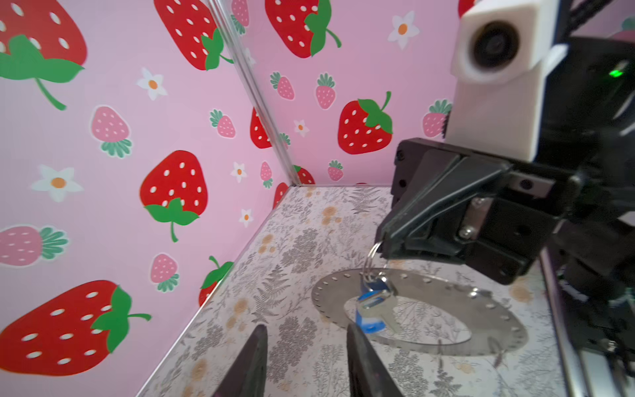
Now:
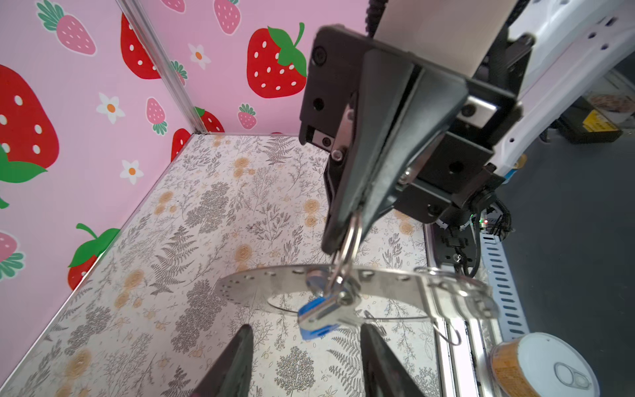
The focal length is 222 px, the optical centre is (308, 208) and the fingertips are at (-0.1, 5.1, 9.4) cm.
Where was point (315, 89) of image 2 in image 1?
[400, 174]
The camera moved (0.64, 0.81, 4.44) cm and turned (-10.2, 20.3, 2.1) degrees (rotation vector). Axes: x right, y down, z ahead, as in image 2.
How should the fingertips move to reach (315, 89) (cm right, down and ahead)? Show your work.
Match in image 1: (400, 174)
Lens distortion: small, but non-square pixels can throw off triangulation
Estimated depth ~ 12.0 cm
Right of the camera ~ 0.4 cm
Down from the camera ~ -6.0 cm
Offset = (right, down, depth) - fingertips = (0.4, -6.0, 12.0) - (-0.1, 5.1, 9.4) = (0.5, -11.1, 2.6) cm
Between the fingers? no
